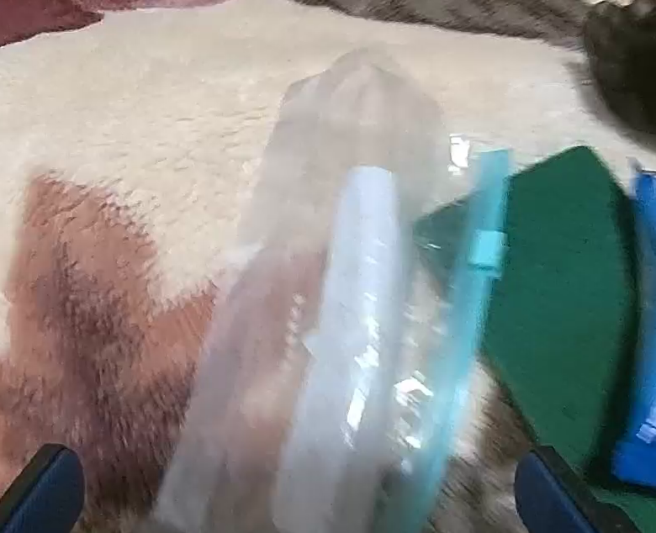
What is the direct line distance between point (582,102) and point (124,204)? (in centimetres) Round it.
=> roughly 20 centimetres
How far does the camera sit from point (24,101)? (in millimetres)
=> roughly 209 millimetres
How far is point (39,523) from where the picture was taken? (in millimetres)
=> roughly 78 millimetres
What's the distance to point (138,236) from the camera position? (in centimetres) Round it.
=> roughly 18 centimetres
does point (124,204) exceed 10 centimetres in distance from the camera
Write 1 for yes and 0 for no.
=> 1
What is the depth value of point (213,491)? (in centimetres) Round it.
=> roughly 14 centimetres
